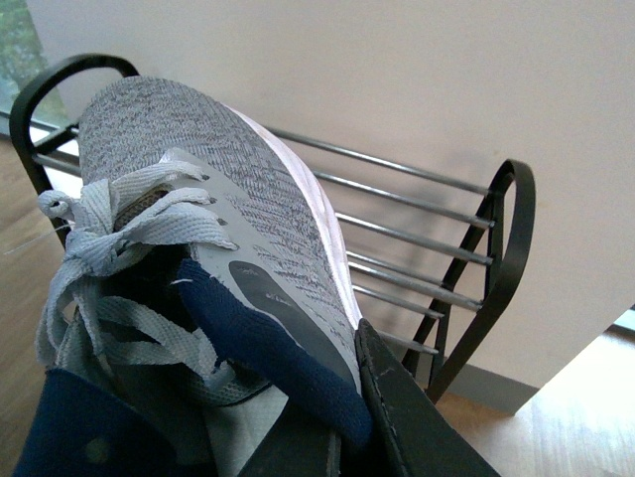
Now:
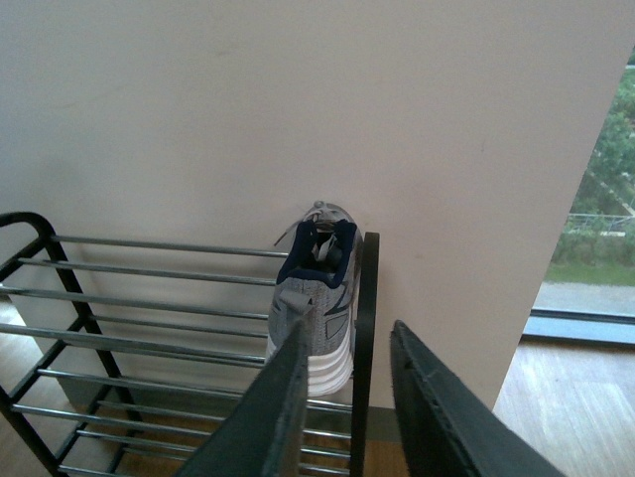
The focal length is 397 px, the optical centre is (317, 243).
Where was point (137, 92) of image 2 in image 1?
[215, 26]
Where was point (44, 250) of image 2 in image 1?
hidden
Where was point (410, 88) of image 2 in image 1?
[508, 86]
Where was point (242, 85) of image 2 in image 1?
[327, 42]
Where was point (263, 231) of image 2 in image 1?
hidden
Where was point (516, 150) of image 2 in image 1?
[605, 177]
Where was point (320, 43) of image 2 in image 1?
[424, 14]
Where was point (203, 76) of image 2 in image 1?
[288, 23]
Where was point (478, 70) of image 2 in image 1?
[594, 82]
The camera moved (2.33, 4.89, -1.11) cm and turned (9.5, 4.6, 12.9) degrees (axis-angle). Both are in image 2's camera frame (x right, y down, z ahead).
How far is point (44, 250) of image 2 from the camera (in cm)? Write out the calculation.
Same point in image 1: hidden, so can't triangulate
Depth by eye ≈ 61.1 cm
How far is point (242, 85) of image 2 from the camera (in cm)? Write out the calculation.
Same point in image 1: (327, 42)
Lens distortion: small
Without the rotation = (327, 42) rotated by (-9.5, -4.6, -12.9) degrees = (260, 124)
Disparity in y = 124 − 85 = 39 px
Pixels from centre = 124 − 243 = -119 px
Depth = (focal length × move down − pixels from centre × move ahead) ÷ disparity = (397 × 4.89 − (-119) × (-1.11)) ÷ 39 = (1941.33 − 132.09) ÷ 39 = 1809.24 ÷ 39 = 46.4 cm
